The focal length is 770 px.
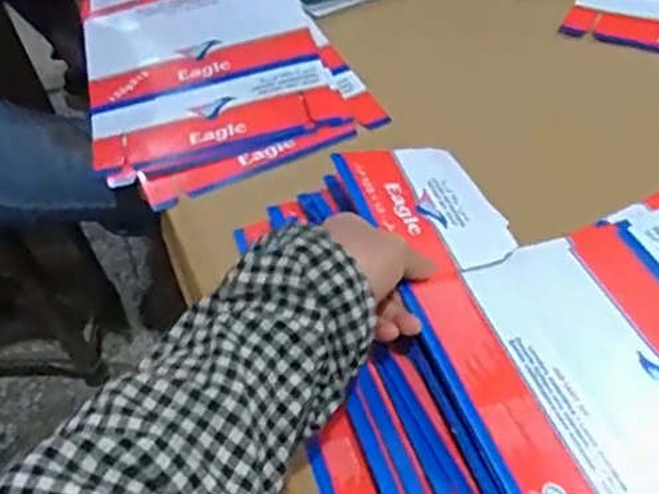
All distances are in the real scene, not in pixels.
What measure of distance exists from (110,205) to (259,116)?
0.895 feet

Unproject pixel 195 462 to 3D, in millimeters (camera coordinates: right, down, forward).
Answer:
(-54, 87, 314)

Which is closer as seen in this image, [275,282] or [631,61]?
[275,282]

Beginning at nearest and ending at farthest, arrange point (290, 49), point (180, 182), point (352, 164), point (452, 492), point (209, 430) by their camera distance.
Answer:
1. point (209, 430)
2. point (452, 492)
3. point (352, 164)
4. point (180, 182)
5. point (290, 49)

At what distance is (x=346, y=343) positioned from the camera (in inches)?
15.93

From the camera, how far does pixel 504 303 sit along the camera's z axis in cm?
52.7

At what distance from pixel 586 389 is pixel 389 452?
130mm

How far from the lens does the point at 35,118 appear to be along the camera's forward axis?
0.91 m

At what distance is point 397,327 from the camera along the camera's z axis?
1.565 feet

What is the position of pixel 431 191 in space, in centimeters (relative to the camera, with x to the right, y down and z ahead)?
(7.5, -4.1, 57.4)

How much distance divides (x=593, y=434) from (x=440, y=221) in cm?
17.5

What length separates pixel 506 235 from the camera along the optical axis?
0.57 m

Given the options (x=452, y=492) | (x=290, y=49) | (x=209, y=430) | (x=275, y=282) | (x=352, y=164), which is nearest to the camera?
(x=209, y=430)

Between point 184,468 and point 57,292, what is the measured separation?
1349 mm

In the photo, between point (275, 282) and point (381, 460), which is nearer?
point (275, 282)

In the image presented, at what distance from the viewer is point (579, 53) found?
2.507 ft

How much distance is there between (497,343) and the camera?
504mm

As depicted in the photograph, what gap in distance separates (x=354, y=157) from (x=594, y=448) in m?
0.25

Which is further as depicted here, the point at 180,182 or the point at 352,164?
the point at 180,182

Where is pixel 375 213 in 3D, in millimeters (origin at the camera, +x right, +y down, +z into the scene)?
(32, -24, 541)

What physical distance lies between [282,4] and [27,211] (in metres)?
0.40

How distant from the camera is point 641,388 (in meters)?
0.50

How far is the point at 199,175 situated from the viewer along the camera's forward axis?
2.320 ft
